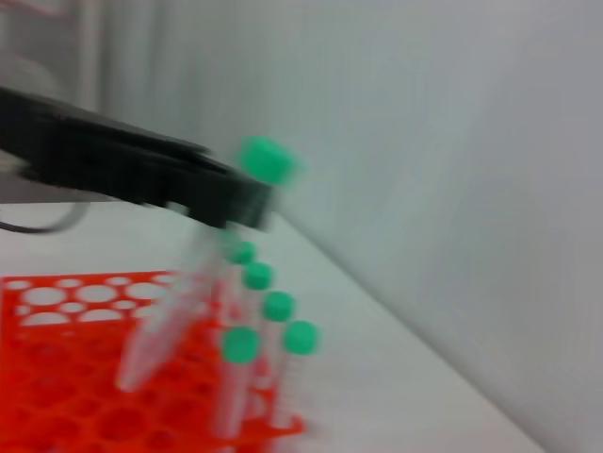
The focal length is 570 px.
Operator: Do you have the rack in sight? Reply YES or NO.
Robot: YES
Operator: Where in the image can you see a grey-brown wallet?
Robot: No grey-brown wallet in this image
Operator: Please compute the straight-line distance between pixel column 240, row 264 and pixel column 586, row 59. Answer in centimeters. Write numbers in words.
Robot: Twenty-eight centimetres
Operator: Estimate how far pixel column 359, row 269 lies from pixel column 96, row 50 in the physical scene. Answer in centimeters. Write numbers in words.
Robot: Seventy-nine centimetres
